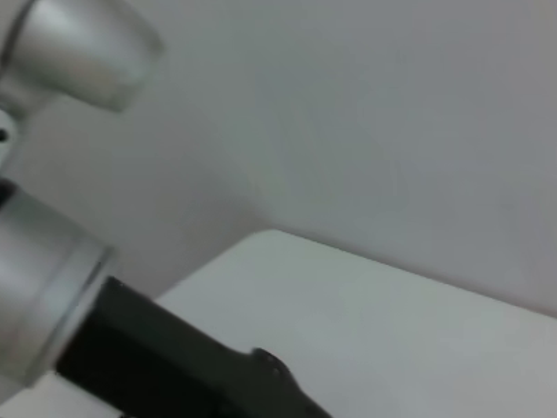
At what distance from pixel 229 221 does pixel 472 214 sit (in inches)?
13.33

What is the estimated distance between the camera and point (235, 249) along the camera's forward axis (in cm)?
85.1

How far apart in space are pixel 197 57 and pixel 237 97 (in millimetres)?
53

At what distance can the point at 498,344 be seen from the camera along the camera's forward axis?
0.581m

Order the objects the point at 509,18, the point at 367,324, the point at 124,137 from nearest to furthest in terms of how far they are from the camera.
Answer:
the point at 509,18, the point at 367,324, the point at 124,137

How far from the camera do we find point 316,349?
2.132ft

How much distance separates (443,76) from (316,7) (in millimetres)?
113

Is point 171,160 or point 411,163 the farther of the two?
point 171,160

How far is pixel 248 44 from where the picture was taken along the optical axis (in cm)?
67.8

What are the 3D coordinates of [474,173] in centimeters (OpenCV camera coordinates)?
(13.2, -2.4, 56.5)

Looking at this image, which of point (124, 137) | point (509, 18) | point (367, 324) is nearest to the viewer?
point (509, 18)

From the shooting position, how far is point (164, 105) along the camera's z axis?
831mm

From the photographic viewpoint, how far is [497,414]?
523mm

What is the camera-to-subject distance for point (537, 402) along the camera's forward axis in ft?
1.709

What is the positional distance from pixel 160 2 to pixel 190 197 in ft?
0.803

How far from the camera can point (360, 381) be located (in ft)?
1.959

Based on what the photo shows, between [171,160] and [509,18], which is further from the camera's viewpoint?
[171,160]

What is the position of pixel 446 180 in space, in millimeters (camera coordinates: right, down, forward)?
(118, -21, 591)

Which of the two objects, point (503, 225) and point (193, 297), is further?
point (193, 297)

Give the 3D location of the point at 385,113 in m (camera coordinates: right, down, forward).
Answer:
(0.077, -0.069, 0.600)

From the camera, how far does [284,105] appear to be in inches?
27.10

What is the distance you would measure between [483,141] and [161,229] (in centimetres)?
56.9

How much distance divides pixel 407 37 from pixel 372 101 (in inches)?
2.78
